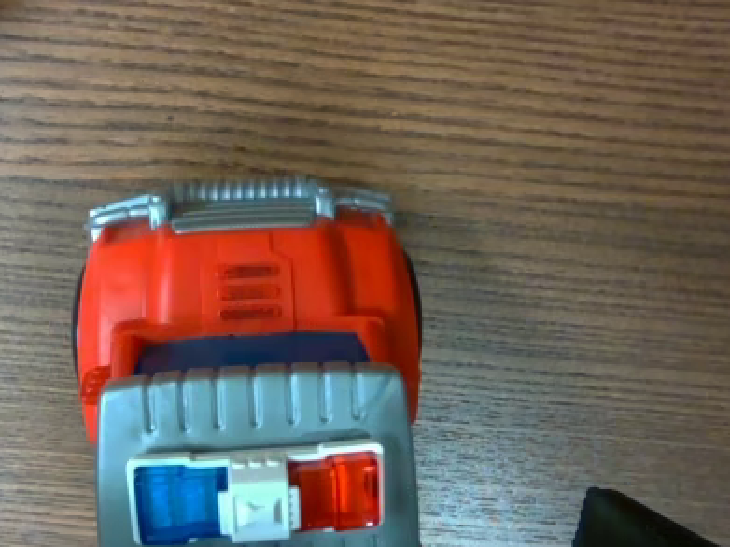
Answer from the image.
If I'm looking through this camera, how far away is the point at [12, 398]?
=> 129 mm
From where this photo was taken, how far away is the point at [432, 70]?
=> 136 mm
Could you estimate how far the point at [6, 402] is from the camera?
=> 129 mm
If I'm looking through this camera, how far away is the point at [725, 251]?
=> 160 mm
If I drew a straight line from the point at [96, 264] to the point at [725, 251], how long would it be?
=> 146 mm
